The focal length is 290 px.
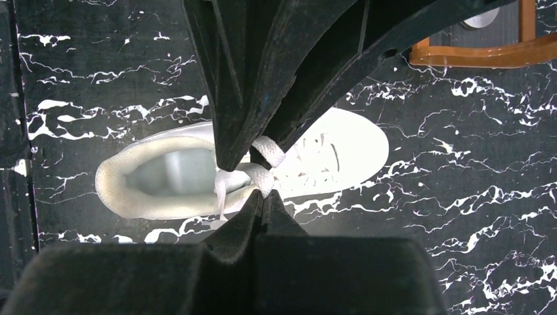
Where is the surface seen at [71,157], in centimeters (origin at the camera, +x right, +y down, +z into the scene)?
(-21.1, -0.3, 28.7)

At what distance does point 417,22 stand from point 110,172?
198mm

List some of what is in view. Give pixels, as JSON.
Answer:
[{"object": "white lace", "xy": [267, 180]}]

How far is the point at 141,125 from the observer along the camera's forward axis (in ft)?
0.986

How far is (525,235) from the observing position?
1.386 feet

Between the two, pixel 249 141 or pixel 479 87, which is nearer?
pixel 249 141

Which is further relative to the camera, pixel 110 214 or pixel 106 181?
pixel 110 214

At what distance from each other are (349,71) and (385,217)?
0.303m

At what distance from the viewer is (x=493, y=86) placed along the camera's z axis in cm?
40.1

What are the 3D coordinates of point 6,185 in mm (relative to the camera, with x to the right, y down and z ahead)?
(-267, 24, 276)

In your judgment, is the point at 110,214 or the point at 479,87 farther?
the point at 479,87

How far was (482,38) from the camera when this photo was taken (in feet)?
1.254

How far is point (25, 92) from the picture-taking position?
0.276 metres

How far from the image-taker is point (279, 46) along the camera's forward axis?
84 mm

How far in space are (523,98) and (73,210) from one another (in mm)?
601

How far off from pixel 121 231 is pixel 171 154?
108 millimetres

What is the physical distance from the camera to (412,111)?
1.222 ft

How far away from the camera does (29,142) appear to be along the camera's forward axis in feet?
0.915
